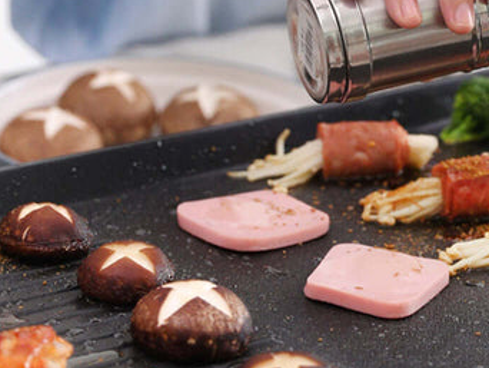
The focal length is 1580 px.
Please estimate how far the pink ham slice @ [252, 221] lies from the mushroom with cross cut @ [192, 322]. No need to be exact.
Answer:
The Euclidean distance from the pink ham slice @ [252, 221] to the mushroom with cross cut @ [192, 322] measures 4 inches.
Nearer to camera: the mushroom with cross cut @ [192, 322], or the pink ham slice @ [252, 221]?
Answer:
Out of the mushroom with cross cut @ [192, 322] and the pink ham slice @ [252, 221], closest to the camera is the mushroom with cross cut.
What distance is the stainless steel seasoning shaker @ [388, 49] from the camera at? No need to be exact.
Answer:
The camera is separated from the stainless steel seasoning shaker @ [388, 49] by 26 inches.
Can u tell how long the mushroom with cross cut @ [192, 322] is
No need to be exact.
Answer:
End to end, the mushroom with cross cut @ [192, 322] spans about 2 inches.
